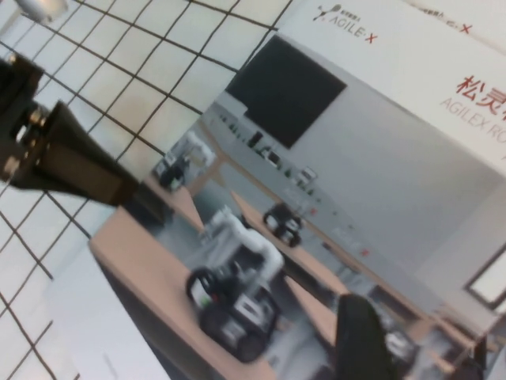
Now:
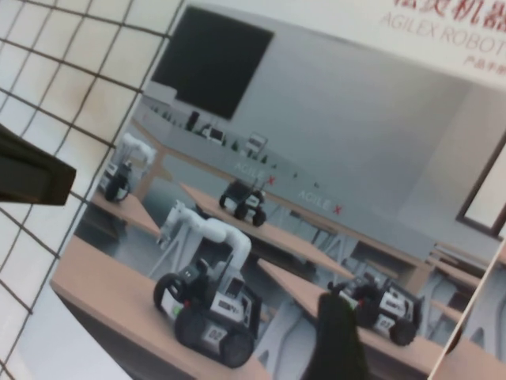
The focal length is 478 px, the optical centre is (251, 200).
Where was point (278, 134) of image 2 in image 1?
[329, 173]
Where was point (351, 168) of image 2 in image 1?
[391, 214]
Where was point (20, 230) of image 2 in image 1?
[67, 219]
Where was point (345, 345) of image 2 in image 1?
on the gripper
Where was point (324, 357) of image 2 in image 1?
on the gripper
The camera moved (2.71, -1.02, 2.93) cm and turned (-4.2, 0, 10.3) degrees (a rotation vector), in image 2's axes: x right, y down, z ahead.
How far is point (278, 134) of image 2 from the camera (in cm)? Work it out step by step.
Match in image 1: (329, 173)
Lens distortion: small
With the camera's turn undone = (329, 173) rotated by (4.2, 0, -10.3) degrees = (320, 124)
Shift in x = 320 - 278 = 42 px
Pixels from centre = 320 - 251 = 69 px
Depth = (focal length * move right - pixels from centre * move ahead) / shift = (478 * 2.71 - 69 * 2.93) / 42 = (1295.38 - 202.17) / 42 = 1093.21 / 42 = 26.0 cm
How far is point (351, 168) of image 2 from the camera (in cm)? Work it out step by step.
Match in image 1: (391, 214)
Lens distortion: small
With the camera's turn undone = (391, 214) rotated by (4.2, 0, -10.3) degrees = (388, 154)
Shift in x = 388 - 351 = 37 px
Pixels from centre = 388 - 251 = 137 px
Depth = (focal length * move right - pixels from centre * move ahead) / shift = (478 * 2.71 - 137 * 2.93) / 37 = (1295.38 - 401.41) / 37 = 893.97 / 37 = 24.2 cm
